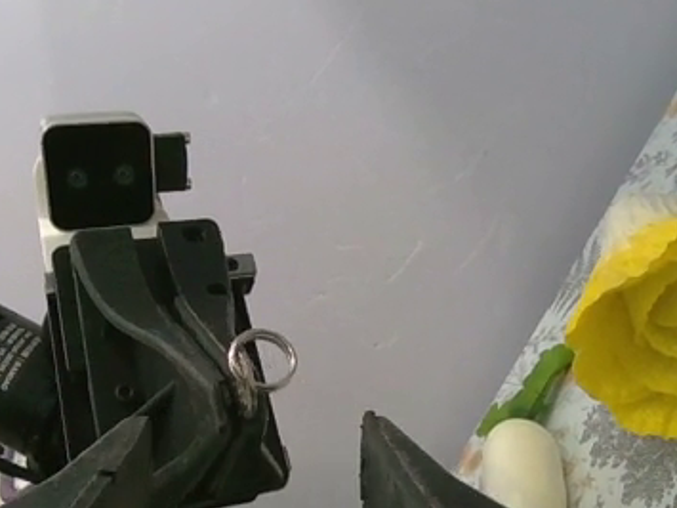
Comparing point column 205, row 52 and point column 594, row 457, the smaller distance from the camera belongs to point column 594, row 457.
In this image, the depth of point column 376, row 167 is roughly 82.9 cm.
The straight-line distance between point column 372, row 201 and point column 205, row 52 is 23.8 cm.
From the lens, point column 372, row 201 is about 82.7 cm away.
